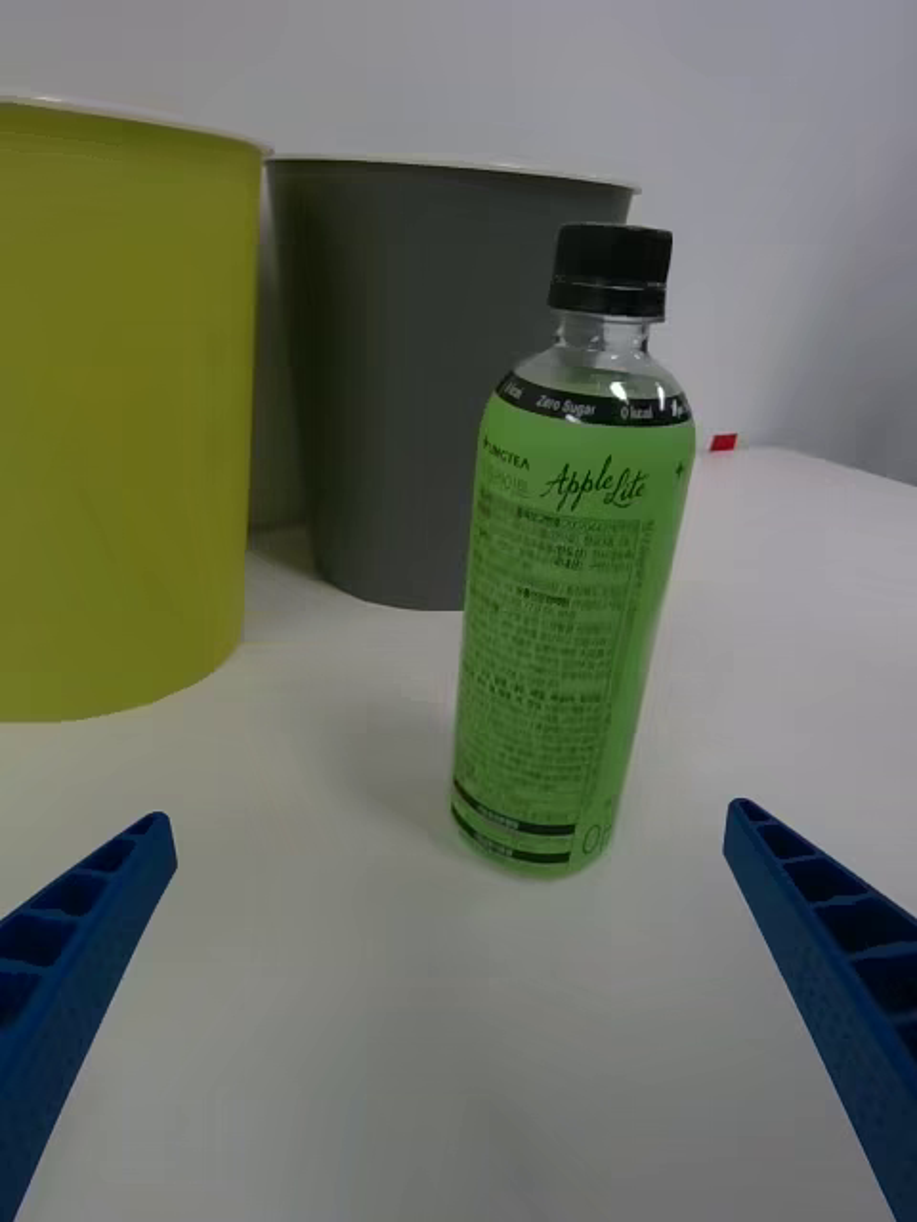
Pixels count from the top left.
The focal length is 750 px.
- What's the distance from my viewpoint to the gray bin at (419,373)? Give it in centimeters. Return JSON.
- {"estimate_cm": 37.5}
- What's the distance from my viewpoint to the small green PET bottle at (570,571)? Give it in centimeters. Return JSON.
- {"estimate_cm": 20.9}
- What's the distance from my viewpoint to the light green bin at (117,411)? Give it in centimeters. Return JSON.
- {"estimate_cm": 27.6}
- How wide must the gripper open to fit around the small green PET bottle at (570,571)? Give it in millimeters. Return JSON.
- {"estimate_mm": 60}
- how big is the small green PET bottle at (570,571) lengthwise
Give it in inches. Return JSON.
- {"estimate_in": 7.9}
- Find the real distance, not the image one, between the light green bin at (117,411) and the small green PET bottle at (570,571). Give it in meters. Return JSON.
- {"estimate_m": 0.182}
